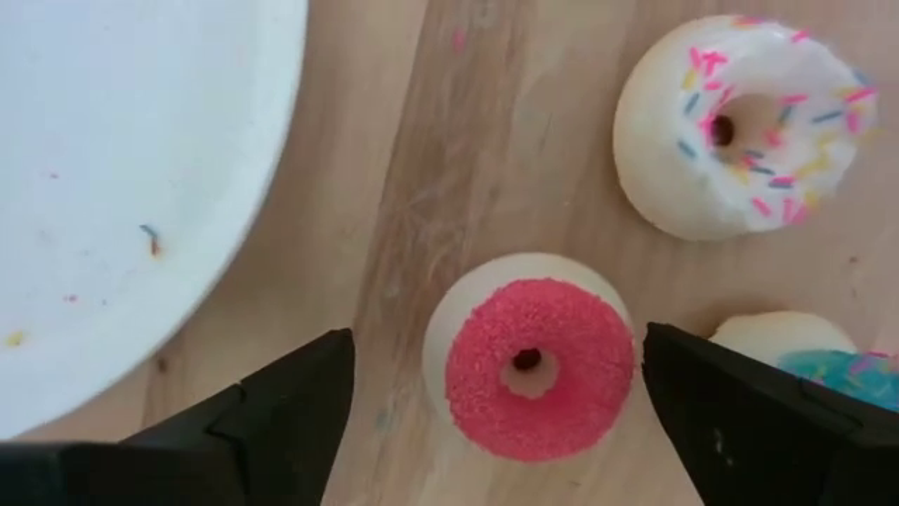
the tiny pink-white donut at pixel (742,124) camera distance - 4.1 inches
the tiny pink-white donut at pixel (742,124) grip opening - 1.9 inches
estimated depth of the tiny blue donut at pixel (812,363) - 4.1 inches
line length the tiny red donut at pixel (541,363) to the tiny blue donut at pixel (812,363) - 2.5 inches
